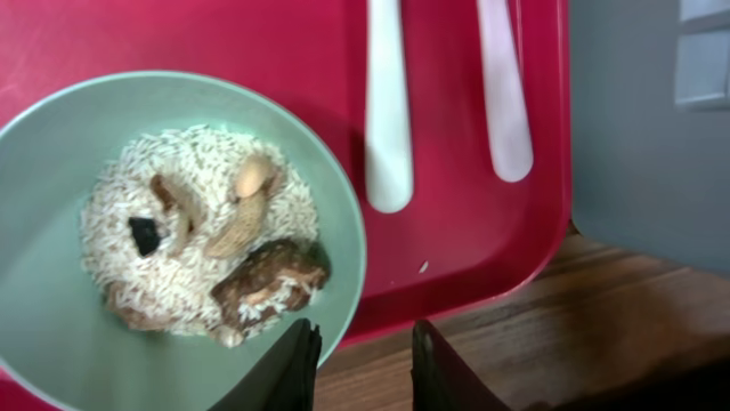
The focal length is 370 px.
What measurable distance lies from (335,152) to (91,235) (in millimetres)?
103

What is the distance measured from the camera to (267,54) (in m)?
0.152

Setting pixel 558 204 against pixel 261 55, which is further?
pixel 558 204

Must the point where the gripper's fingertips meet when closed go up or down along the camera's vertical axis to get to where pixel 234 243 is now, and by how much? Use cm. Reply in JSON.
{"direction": "up", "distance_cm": 1.9}

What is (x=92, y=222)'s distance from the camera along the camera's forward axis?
0.470ft

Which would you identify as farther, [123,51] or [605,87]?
[605,87]

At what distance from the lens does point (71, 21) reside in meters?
0.135

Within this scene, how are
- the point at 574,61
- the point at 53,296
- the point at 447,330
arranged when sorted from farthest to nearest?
the point at 447,330 → the point at 574,61 → the point at 53,296

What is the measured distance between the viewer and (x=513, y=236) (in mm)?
197

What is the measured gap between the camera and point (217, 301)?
0.139m

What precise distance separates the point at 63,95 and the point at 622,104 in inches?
8.22

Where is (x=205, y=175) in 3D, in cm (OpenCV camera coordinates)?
(-6.5, -1.3, 14.9)

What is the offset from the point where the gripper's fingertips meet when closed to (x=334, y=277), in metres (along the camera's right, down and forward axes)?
(-0.011, -0.005, 0.052)

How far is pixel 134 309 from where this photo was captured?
150 mm

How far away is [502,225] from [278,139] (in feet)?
0.403

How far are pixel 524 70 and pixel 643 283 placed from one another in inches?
6.44

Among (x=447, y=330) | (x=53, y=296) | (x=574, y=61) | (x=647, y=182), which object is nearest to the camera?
(x=53, y=296)

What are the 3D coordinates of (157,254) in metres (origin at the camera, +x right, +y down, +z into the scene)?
(-0.082, 0.019, 0.145)

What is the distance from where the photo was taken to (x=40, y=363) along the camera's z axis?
0.119 m

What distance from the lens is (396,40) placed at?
0.506 ft

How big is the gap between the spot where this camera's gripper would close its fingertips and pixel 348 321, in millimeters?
40

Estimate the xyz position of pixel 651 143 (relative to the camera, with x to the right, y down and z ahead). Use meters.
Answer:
(0.122, -0.027, 0.157)

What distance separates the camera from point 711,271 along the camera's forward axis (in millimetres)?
148

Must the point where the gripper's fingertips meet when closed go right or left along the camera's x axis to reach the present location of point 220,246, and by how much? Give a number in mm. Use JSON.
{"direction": "left", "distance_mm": 55}

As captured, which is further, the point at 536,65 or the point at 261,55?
the point at 536,65

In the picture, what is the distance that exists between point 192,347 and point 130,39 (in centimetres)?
12.6

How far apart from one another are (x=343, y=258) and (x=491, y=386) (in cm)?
14.8
